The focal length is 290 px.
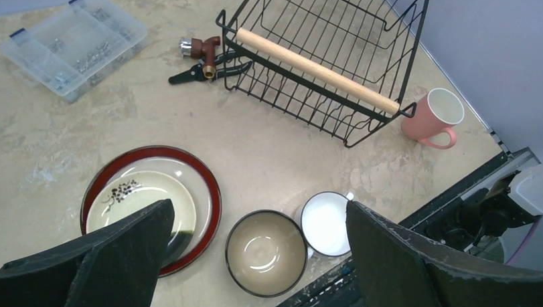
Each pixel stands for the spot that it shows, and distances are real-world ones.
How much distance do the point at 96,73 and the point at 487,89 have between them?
88.6 cm

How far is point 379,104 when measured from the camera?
1.329ft

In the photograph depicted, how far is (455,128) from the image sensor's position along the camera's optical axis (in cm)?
68.5

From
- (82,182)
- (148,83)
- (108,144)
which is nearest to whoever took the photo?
(82,182)

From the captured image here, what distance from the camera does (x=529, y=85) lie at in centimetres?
64.4

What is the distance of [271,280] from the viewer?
452 mm

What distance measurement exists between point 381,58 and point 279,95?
0.302m

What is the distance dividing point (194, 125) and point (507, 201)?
21.65 inches

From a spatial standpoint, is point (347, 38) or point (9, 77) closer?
point (9, 77)

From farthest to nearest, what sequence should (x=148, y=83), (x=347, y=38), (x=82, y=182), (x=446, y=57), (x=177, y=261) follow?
(x=446, y=57)
(x=347, y=38)
(x=148, y=83)
(x=82, y=182)
(x=177, y=261)

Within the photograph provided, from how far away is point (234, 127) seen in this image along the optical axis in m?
0.561

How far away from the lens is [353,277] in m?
0.497

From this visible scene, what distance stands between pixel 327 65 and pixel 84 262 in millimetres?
654

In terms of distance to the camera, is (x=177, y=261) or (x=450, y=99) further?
(x=450, y=99)

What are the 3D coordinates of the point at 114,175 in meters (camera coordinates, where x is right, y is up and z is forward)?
(-0.245, -0.035, 0.450)

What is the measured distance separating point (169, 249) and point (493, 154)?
29.13 inches

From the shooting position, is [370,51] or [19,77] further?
[370,51]

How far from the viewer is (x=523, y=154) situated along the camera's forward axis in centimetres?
69.0

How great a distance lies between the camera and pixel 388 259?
0.092 metres

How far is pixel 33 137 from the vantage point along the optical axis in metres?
0.477

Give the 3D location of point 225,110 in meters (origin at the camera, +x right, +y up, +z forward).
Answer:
(-0.091, 0.086, 0.572)

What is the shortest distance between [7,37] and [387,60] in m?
0.800

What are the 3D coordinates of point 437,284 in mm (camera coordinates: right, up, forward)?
(38, -30, 65)
